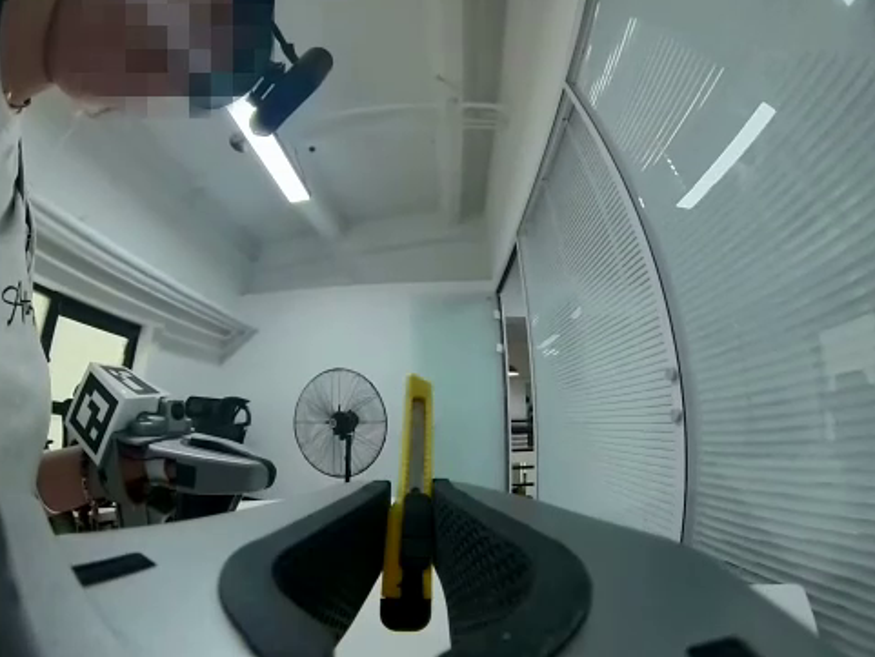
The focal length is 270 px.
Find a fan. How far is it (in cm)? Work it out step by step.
Pixel: (339, 423)
Edge pixels: (306, 457), (376, 387)
Size in pixels = √((376 - 306)² + (457 - 387)²) = 99 px
Actual size ≈ 72.5 cm
Distance = focal length × actual size / size in pixels = 270 × 72.5 / 99 = 197.7 cm
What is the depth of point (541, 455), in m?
1.442
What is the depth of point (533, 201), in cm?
152.8
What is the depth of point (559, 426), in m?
1.234
